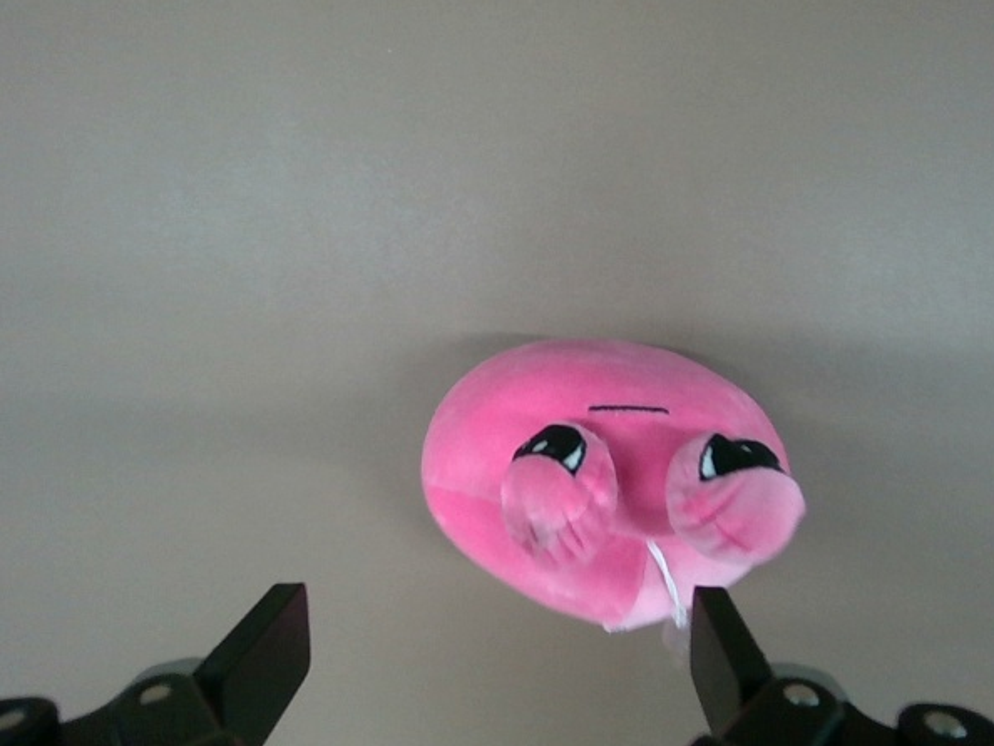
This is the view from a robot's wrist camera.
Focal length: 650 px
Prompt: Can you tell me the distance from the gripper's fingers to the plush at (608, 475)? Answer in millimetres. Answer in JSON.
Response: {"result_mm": 88}

